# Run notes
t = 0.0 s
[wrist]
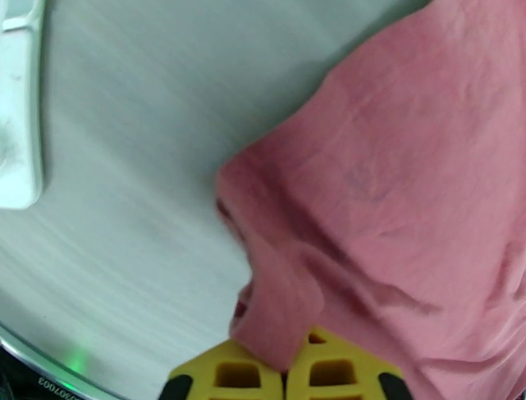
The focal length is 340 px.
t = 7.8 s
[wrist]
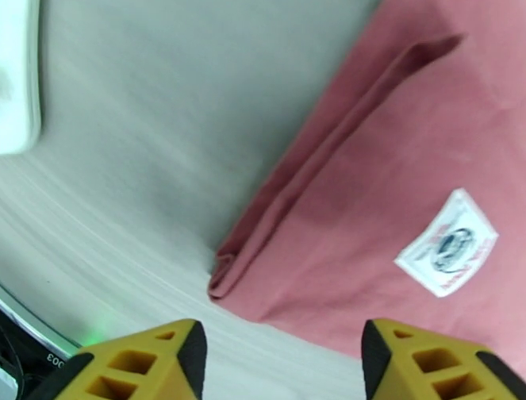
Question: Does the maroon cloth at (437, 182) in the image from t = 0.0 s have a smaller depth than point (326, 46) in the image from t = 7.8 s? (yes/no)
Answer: No

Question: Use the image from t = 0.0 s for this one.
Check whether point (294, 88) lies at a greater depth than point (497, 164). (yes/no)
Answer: No

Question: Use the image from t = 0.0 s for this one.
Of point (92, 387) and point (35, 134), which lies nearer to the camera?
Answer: point (35, 134)

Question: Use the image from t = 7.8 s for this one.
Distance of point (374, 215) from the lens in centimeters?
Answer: 12.3

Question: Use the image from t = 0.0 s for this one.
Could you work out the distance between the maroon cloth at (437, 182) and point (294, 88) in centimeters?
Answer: 8.0

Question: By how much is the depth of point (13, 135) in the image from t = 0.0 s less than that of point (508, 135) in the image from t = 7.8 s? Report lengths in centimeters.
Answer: 2.2

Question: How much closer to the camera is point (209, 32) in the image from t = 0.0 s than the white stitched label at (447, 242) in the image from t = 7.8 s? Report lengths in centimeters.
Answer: 2.3

